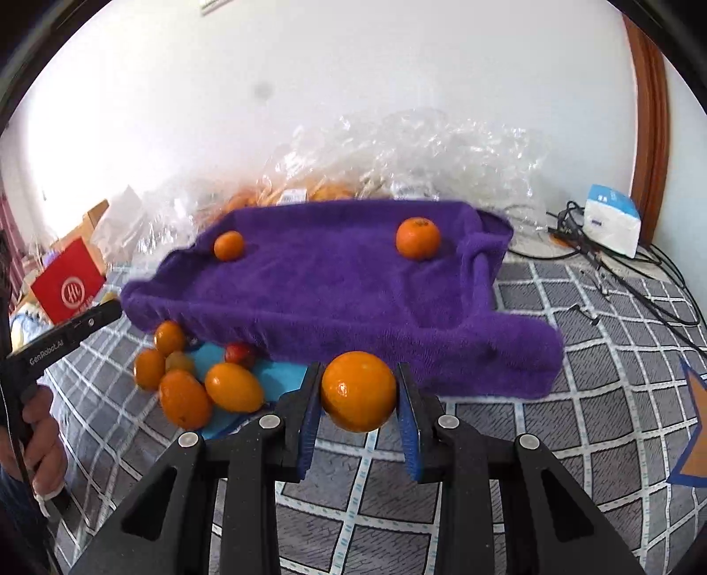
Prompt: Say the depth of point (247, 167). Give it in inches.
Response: Around 19.0 inches

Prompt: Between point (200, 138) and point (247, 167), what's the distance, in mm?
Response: Around 154 millimeters

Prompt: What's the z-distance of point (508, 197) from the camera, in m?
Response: Around 0.321 meters

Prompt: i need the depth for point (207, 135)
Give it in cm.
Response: Around 44.5 centimeters

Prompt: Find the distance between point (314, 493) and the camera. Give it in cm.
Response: Around 11.5 centimeters

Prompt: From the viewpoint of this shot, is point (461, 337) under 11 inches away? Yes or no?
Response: Yes

